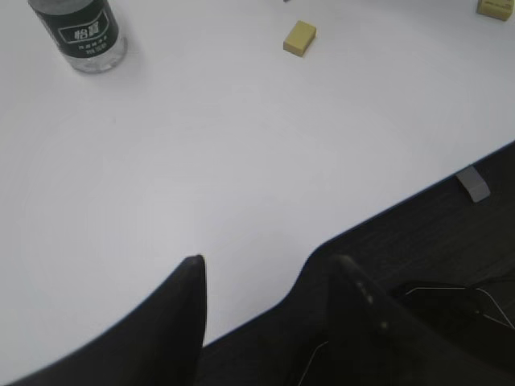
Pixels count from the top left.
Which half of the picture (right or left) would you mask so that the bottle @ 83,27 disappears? left
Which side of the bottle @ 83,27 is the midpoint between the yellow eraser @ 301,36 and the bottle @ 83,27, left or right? right
